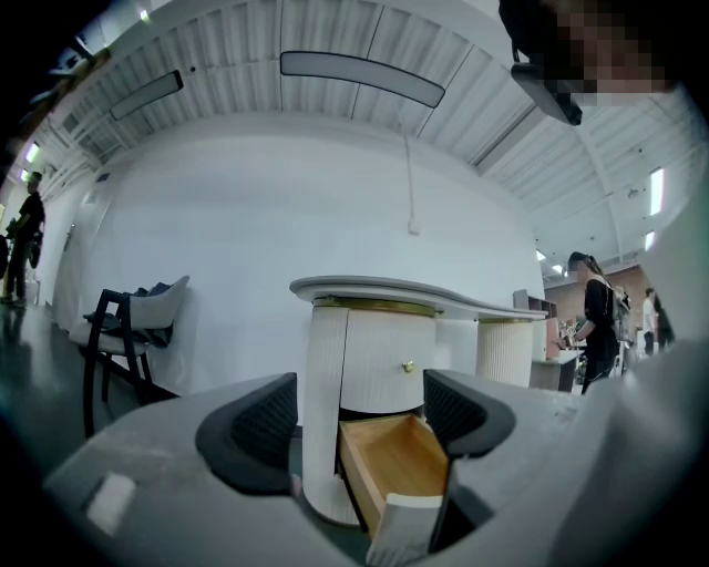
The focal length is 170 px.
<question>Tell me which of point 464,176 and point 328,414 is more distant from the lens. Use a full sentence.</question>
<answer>From the camera's viewpoint, the farther of point 464,176 and point 328,414 is point 464,176.</answer>
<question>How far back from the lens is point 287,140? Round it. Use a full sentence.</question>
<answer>The scene depth at point 287,140 is 1.00 m.</answer>
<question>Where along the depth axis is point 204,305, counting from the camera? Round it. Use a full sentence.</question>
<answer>The depth of point 204,305 is 0.69 m.</answer>
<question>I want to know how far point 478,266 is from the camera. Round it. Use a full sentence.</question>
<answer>From the lens, point 478,266 is about 1.14 m away.</answer>
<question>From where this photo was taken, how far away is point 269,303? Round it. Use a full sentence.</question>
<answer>From the viewpoint of this photo, point 269,303 is 0.77 m away.</answer>
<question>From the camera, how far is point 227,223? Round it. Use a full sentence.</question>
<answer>In this image, the depth of point 227,223 is roughly 0.79 m.</answer>
